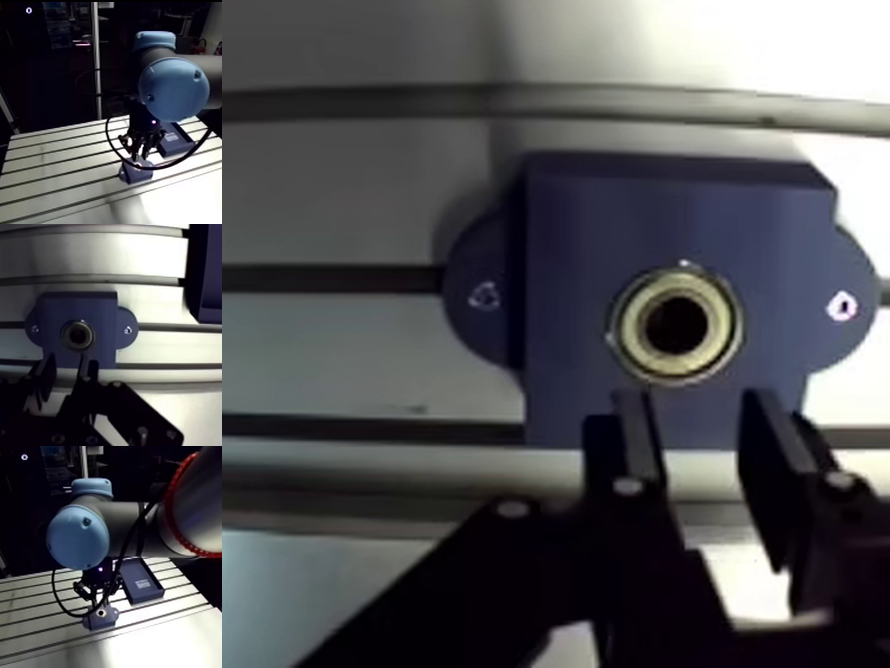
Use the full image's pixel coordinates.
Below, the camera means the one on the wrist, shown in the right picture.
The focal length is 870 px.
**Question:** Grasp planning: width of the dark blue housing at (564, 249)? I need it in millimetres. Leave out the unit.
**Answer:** 66

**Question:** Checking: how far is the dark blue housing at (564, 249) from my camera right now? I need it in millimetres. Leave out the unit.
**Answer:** 204

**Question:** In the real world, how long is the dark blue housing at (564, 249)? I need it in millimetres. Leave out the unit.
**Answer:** 119

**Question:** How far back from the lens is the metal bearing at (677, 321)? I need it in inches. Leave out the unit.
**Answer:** 8.4

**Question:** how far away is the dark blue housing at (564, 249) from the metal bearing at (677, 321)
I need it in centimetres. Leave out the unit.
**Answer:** 3.4

